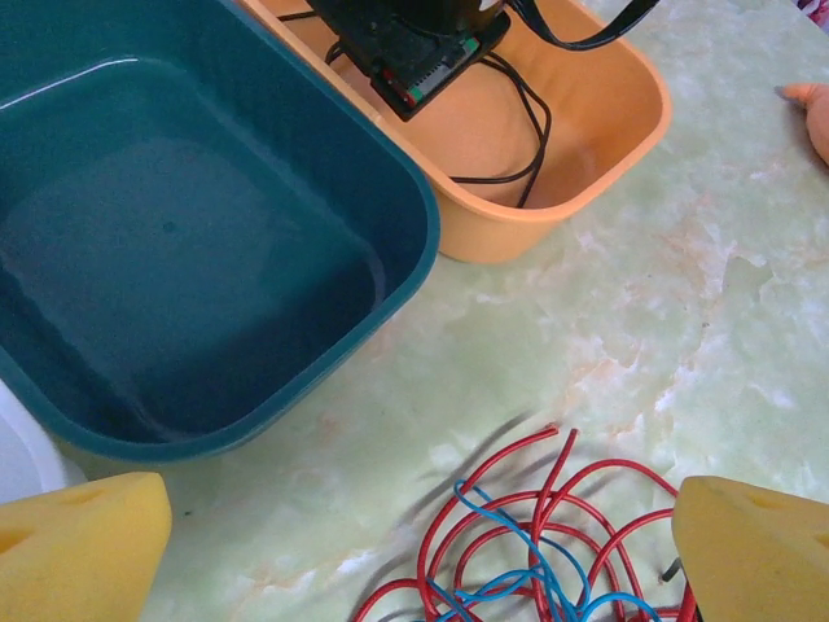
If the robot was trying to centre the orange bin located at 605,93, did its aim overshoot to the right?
no
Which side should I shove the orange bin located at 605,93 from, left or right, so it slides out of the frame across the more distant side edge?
right
